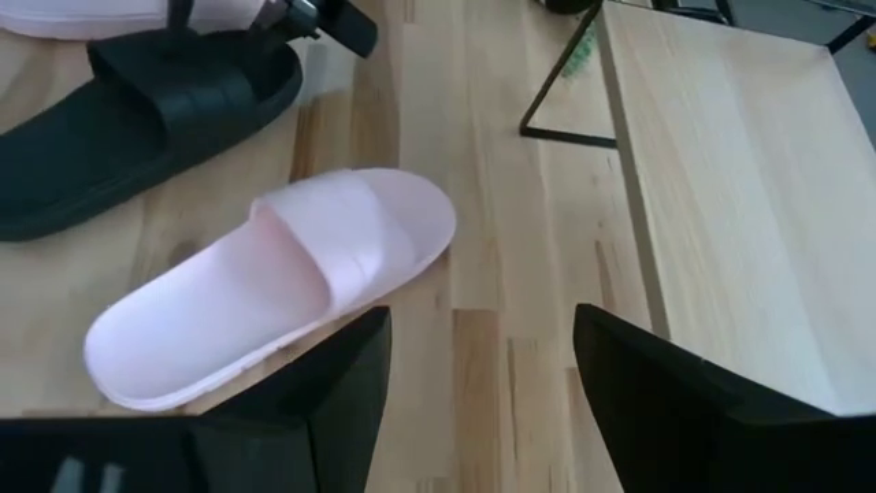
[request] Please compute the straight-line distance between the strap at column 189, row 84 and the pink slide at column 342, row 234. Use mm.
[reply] About 149 millimetres.
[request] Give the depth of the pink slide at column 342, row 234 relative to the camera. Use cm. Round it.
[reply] Estimated at 28 centimetres.
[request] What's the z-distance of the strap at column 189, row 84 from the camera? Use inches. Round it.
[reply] Somewhere near 12 inches.
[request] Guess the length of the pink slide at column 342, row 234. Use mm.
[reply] I'd guess 246 millimetres.
